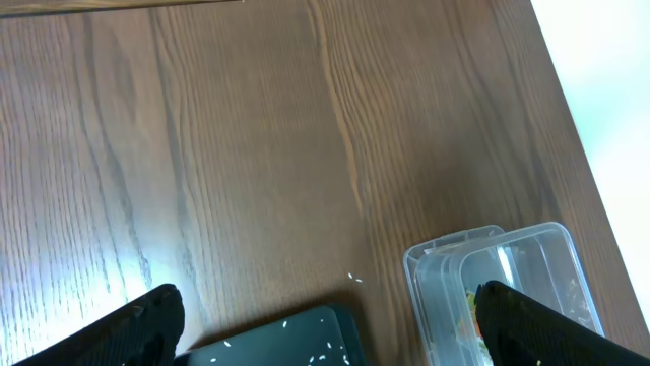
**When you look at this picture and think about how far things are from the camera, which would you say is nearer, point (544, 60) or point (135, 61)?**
The nearer one is point (135, 61).

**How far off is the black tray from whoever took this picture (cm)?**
34.8 cm or so.

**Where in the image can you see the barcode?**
I can't spot any barcode.

